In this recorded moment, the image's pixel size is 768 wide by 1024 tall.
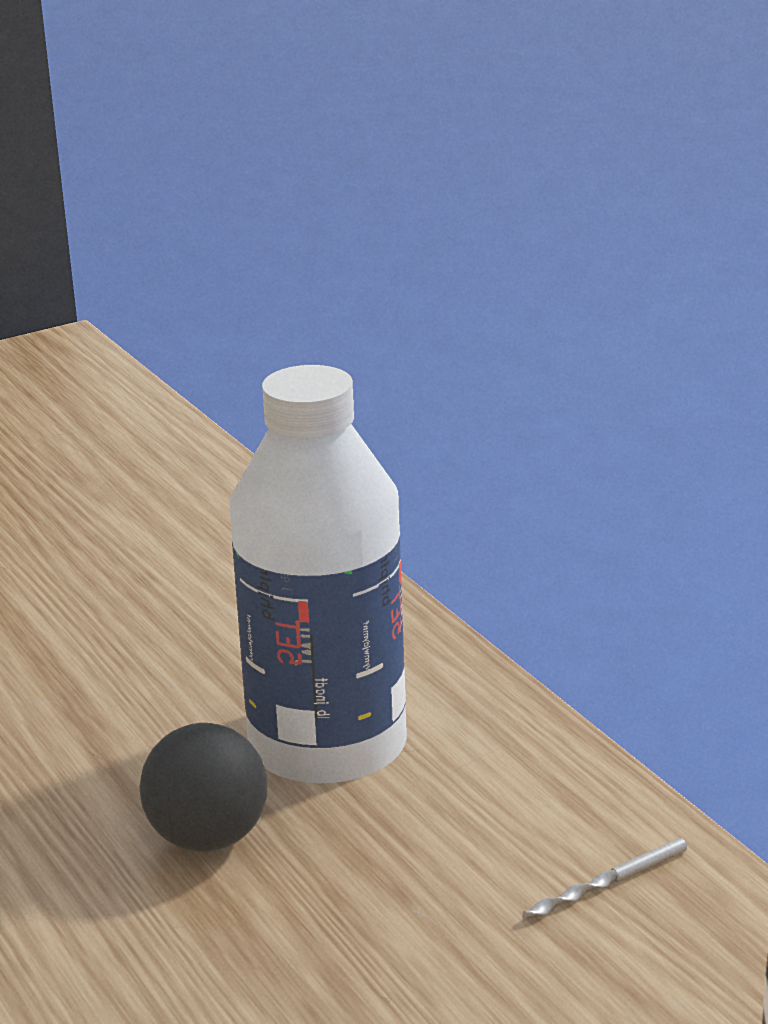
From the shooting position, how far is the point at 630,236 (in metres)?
3.236

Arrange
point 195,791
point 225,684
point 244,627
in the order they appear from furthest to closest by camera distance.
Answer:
point 225,684, point 244,627, point 195,791

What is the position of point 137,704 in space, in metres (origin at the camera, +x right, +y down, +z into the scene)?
(-0.093, 0.073, 0.763)

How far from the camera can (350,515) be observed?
26.43 inches

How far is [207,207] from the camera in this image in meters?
3.429

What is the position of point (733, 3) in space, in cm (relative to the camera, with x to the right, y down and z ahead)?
(78.1, -113.6, 452.3)

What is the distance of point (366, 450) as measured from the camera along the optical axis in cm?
68.4

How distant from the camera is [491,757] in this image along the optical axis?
0.725m

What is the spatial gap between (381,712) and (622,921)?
0.118m

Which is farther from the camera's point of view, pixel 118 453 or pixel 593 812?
pixel 118 453

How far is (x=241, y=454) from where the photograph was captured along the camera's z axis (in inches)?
37.37

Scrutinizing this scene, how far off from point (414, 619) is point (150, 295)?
232.9 centimetres

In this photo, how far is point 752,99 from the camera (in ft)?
12.705

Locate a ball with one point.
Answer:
(203, 787)

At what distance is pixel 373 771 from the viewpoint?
71.8 centimetres

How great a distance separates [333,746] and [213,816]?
0.064 meters

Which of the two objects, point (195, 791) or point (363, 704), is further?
point (363, 704)

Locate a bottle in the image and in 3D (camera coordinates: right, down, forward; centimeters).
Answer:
(318, 587), at (-2.2, 2.5, 67.7)

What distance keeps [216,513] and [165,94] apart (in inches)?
128.70
